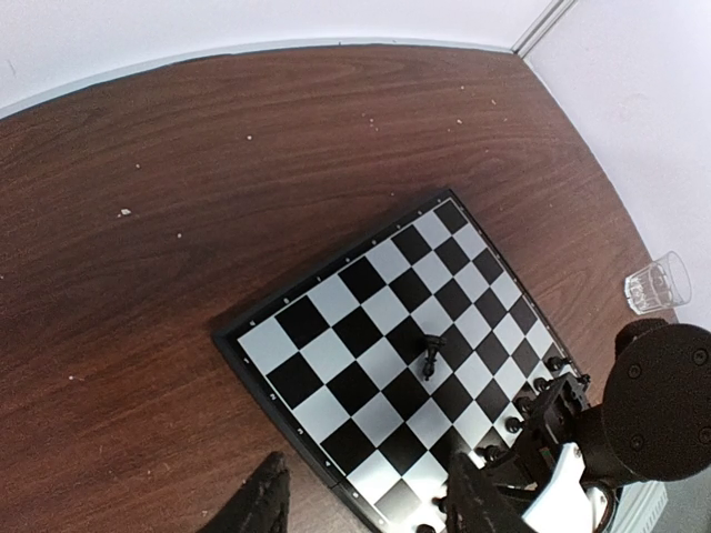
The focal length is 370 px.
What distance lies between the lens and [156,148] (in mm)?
296

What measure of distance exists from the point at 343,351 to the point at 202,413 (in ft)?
0.385

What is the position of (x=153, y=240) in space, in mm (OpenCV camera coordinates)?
(-172, -30, 271)

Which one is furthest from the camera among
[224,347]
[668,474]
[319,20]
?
[319,20]

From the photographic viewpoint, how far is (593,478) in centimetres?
17.0

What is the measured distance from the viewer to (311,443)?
25.0cm

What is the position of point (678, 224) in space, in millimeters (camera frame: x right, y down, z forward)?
(594, -100, 537)

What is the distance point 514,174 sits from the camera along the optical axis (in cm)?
46.8

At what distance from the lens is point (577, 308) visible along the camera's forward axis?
1.402ft

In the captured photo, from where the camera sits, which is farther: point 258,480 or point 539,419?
point 539,419

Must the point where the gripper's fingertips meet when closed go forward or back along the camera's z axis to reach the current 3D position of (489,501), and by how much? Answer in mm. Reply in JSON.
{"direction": "back", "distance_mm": 26}

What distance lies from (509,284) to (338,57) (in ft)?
1.148

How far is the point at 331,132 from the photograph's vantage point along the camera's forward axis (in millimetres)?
375

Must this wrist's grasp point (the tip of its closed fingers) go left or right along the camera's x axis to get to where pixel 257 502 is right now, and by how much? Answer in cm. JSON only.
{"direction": "left", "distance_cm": 2.4}

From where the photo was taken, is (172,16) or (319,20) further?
(319,20)

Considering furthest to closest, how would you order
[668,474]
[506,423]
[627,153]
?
[627,153]
[506,423]
[668,474]

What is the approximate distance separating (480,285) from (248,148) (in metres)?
0.261

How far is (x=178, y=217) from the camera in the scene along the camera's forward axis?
285 mm

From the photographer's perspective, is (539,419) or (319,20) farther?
(319,20)

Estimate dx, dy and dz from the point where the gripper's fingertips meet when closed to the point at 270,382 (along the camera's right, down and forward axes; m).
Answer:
(-0.069, 0.022, 0.162)

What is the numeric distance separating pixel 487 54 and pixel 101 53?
0.614 meters

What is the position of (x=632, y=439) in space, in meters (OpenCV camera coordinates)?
(0.101, 0.061, 0.108)

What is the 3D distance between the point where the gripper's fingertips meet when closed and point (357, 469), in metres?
0.185

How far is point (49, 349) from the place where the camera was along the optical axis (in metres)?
0.210

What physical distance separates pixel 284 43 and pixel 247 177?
0.727 feet

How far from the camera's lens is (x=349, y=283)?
0.997 ft

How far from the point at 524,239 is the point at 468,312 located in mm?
156
